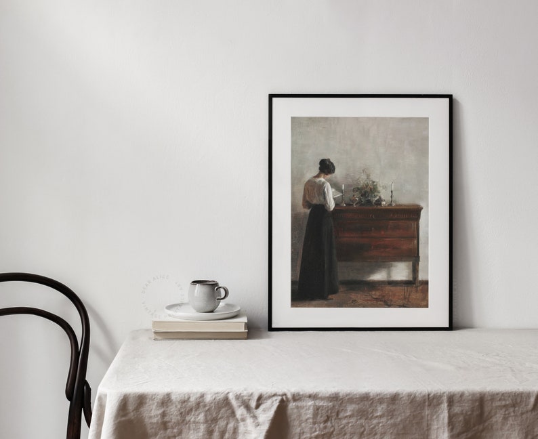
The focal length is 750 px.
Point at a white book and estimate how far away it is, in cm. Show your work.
Location: (201, 324)
Edge pixels: (151, 325), (246, 323)
Span in pixels = √((246 − 151)² + (325 − 323)²) = 95 px
Real span ≈ 23.6 cm
Depth = focal length × real span ÷ span in pixels = 750 × 23.6 ÷ 95 = 186.3 cm
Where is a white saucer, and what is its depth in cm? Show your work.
Location: (202, 316)
Edge pixels: (166, 311), (238, 312)
Span in pixels = √((238 − 166)² + (312 − 311)²) = 72 px
Real span ≈ 18.4 cm
Depth = focal length × real span ÷ span in pixels = 750 × 18.4 ÷ 72 = 191.7 cm
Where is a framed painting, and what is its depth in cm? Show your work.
Location: (360, 212)
Edge pixels: (360, 328), (362, 96)
Span in pixels = √((362 − 360)² + (328 − 96)²) = 232 px
Real span ≈ 61.9 cm
Depth = focal length × real span ÷ span in pixels = 750 × 61.9 ÷ 232 = 200.1 cm
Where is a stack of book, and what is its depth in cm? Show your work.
Location: (200, 328)
Edge pixels: (152, 330), (246, 328)
Span in pixels = √((246 − 152)² + (330 − 328)²) = 94 px
Real span ≈ 23.4 cm
Depth = focal length × real span ÷ span in pixels = 750 × 23.4 ÷ 94 = 186.7 cm
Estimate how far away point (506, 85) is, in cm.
201.0
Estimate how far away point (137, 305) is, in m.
2.007
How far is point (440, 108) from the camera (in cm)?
199.5
